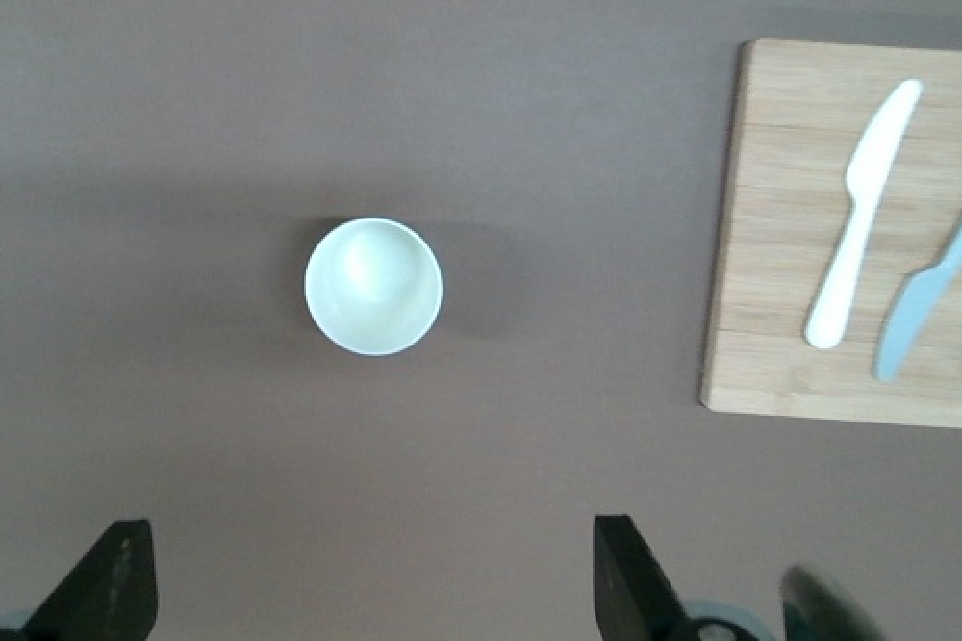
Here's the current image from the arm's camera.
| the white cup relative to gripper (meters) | 0.018 left, then 0.013 up, then 0.324 forward |
